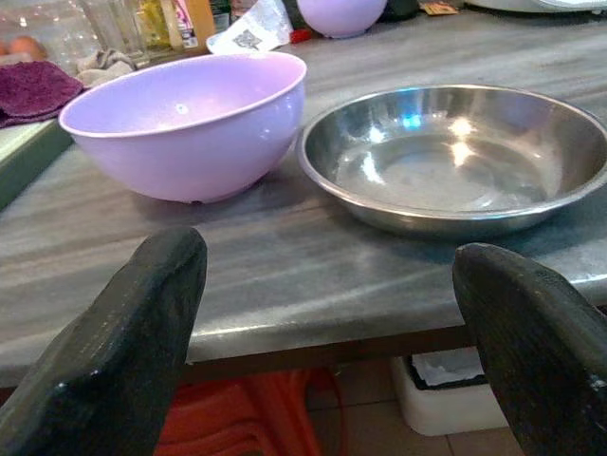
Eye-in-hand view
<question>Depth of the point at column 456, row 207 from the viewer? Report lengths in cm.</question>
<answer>Roughly 20.5 centimeters.</answer>
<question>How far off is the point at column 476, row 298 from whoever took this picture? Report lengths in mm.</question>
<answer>About 88 millimeters from the camera.</answer>
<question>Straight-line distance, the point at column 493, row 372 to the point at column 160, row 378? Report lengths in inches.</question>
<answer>Approximately 2.6 inches.</answer>
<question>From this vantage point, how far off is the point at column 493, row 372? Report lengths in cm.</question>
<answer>Somewhere near 8.1 centimeters.</answer>
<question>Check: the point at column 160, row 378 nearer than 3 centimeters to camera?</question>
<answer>No</answer>
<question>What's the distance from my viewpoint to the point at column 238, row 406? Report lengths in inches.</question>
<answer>Its depth is about 17.8 inches.</answer>
